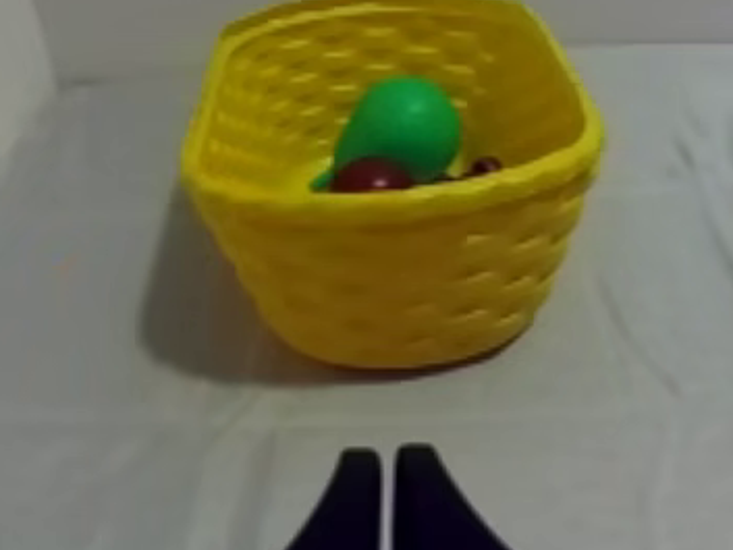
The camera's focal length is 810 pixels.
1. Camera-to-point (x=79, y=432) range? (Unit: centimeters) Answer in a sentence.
Point (x=79, y=432) sits about 37.2 centimeters away.
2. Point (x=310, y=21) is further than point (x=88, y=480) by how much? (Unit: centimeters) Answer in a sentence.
I'd say 13.0 centimeters.
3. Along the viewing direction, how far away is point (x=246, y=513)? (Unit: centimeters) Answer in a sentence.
Point (x=246, y=513) sits about 32.5 centimeters away.
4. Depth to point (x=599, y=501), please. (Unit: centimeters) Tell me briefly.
30.7 centimeters from the camera.
